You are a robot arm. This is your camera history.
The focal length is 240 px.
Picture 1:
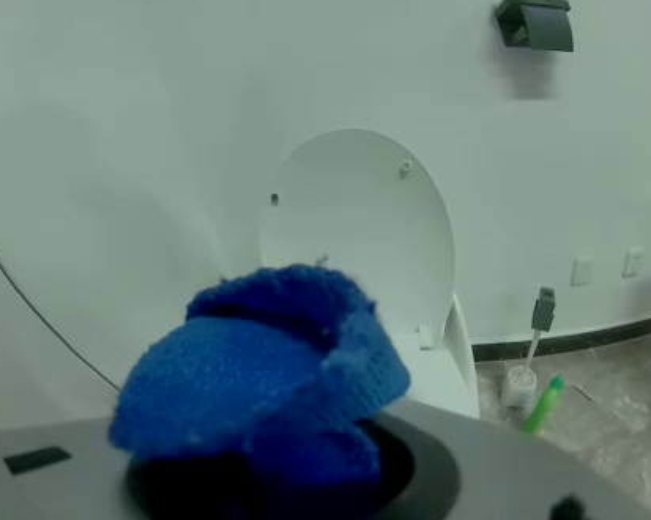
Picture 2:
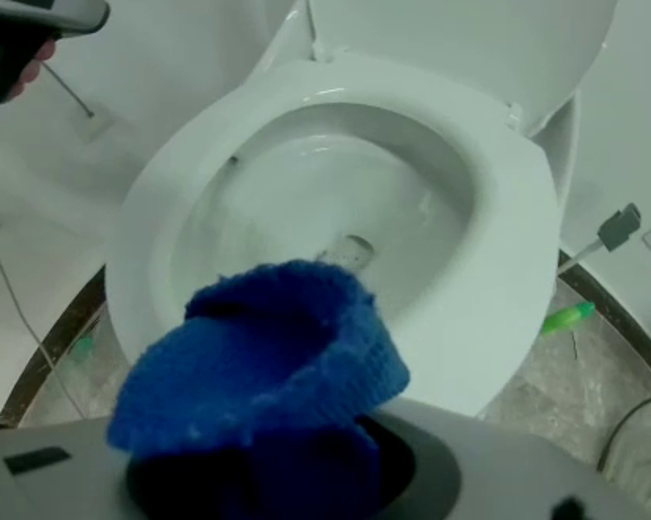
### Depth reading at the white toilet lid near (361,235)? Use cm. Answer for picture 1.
44

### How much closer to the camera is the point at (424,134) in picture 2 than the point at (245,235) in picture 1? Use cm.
58

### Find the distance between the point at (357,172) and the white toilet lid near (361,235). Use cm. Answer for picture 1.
11

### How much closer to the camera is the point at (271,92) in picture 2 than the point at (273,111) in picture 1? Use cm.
38

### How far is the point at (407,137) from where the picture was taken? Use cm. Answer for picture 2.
28

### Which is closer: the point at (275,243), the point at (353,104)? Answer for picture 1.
point at (275,243)

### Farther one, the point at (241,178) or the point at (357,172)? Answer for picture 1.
point at (241,178)

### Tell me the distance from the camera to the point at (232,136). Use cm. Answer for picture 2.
23

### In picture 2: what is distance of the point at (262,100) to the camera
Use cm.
24

